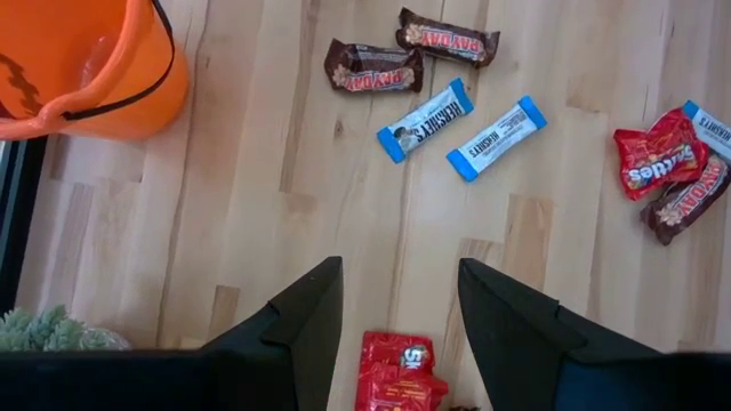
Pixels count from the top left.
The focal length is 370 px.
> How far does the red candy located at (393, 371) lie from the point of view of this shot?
33.2 centimetres
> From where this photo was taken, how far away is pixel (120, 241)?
34.9 centimetres
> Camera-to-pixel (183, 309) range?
34.7 centimetres
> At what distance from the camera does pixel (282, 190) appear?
35.3 centimetres
